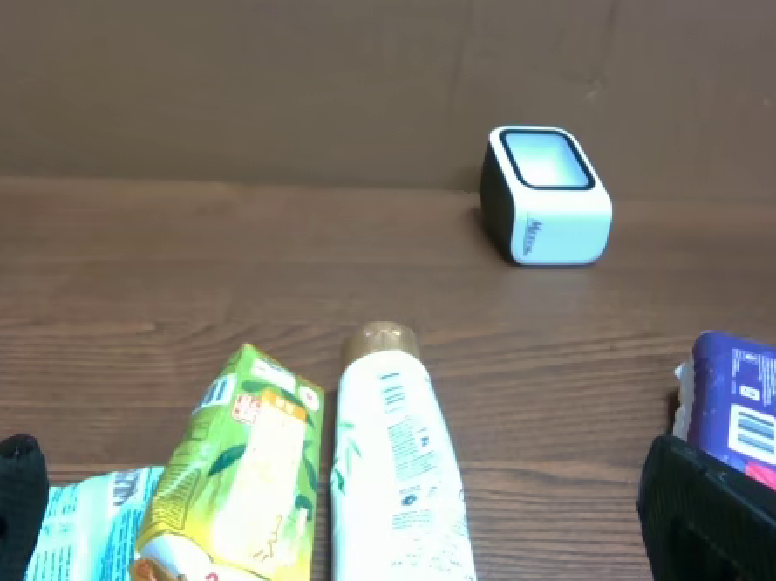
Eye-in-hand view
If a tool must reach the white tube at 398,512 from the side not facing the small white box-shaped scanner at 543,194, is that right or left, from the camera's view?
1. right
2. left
2.
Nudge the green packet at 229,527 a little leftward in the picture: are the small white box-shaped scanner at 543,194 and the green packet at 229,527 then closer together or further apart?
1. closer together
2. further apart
2.
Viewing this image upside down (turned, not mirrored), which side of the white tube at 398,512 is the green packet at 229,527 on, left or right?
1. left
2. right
2.
